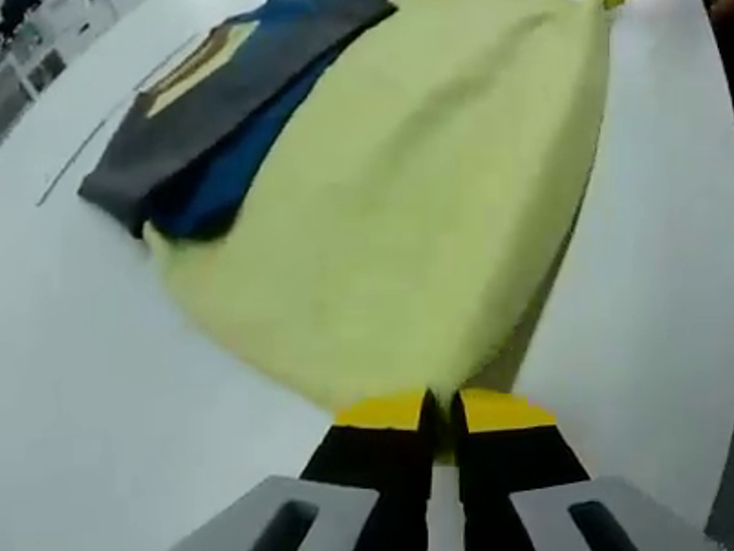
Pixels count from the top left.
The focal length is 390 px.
1. Okay, the soft pale-yellow fabric garment at (x=407, y=178) versus the dark grey-and-blue folded garment at (x=235, y=96): which one's closer to the camera? Answer in JSON.
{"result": "soft pale-yellow fabric garment"}
2. Which is the more distant of point (x=566, y=253) and point (x=213, y=162)? Answer in JSON.
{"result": "point (x=213, y=162)"}
3. Determine whether point (x=240, y=464) is located at a distance greater than 6 cm from the camera. Answer in JSON.
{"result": true}
4. In this picture, how far from the camera is point (x=220, y=425)? Answer in centimetres. Answer in JSON.
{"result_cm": 15.7}
5. what depth is point (x=467, y=264) at
Answer in centimetres. Answer in JSON.
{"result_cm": 15.6}
